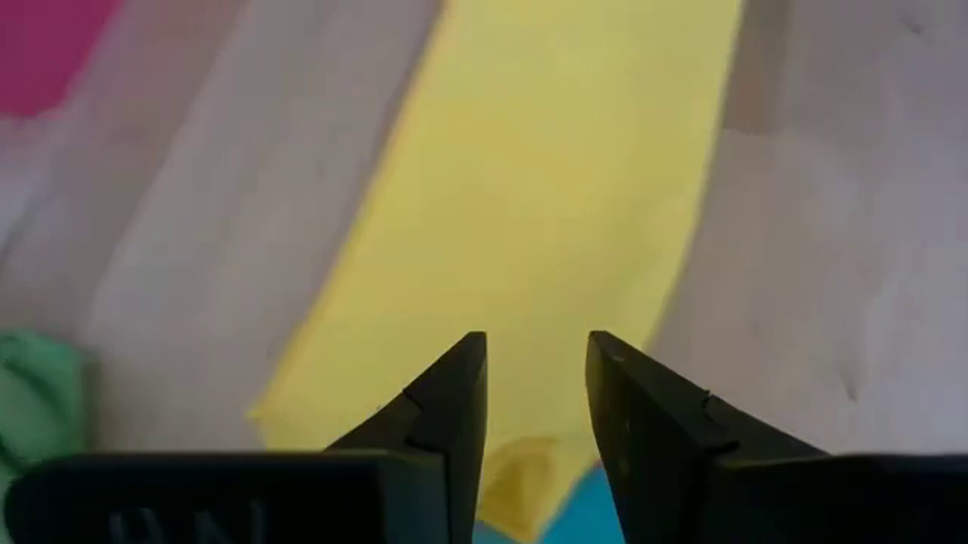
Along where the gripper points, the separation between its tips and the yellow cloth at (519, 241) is 12.2 cm.
